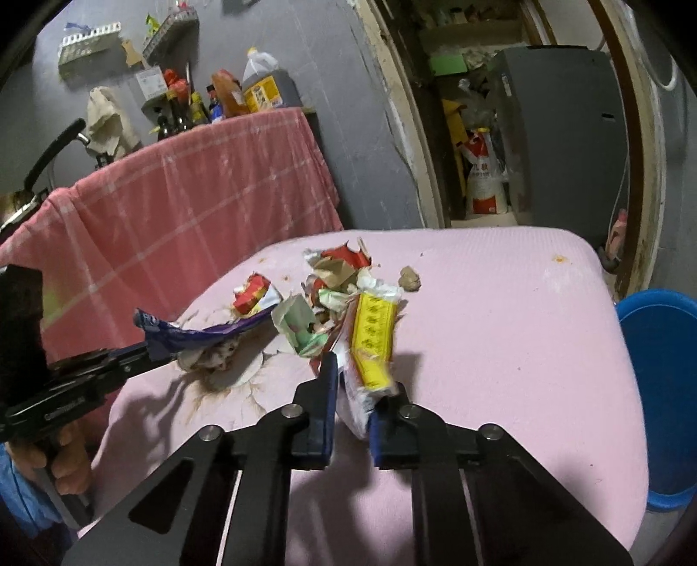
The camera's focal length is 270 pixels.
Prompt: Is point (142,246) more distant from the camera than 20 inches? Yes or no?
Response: no

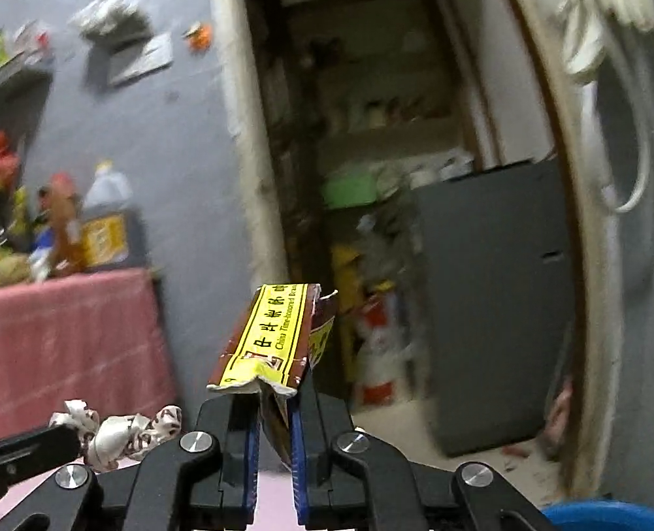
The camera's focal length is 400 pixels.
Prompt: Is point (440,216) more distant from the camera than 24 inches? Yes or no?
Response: yes

